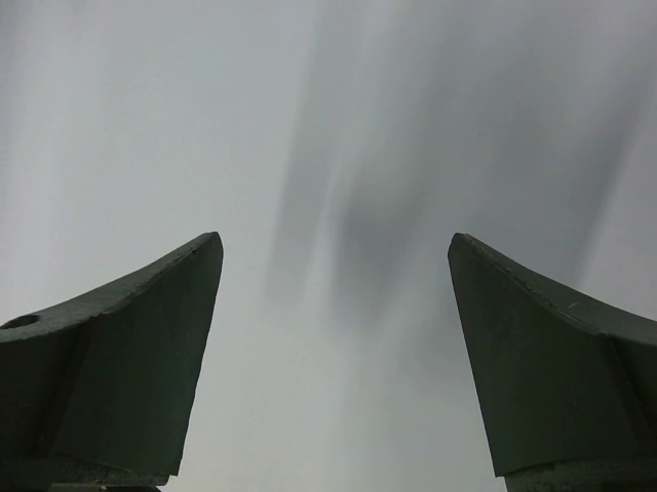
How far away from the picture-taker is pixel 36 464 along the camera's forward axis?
0.198ft

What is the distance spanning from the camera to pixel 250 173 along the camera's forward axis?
0.262 metres

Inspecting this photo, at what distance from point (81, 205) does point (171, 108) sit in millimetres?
128

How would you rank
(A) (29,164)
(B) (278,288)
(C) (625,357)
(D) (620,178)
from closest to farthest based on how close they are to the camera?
(C) (625,357) → (D) (620,178) → (B) (278,288) → (A) (29,164)

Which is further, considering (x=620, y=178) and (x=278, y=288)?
(x=278, y=288)

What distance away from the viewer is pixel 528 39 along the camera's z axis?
0.623 feet

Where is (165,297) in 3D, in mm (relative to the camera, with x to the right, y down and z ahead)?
(-41, 12, 98)

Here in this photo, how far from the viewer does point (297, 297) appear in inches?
9.39

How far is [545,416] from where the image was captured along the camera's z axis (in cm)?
8.5

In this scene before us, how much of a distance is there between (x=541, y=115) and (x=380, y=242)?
0.325 ft

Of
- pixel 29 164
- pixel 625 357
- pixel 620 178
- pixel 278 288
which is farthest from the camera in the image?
pixel 29 164

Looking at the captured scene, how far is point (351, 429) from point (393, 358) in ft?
0.156

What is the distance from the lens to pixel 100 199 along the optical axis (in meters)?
0.335

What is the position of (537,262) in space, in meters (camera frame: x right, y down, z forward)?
(0.095, 0.007, 0.180)

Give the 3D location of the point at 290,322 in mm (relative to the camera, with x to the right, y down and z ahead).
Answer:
(-25, 45, 239)

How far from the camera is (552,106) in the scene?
0.183 m

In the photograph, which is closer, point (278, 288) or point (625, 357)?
point (625, 357)

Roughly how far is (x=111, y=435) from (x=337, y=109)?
0.203m

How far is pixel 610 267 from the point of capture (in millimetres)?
168

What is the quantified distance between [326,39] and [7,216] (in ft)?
1.252

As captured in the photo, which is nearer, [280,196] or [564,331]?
[564,331]

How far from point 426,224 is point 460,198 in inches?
0.84

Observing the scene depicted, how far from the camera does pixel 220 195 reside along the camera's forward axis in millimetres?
272
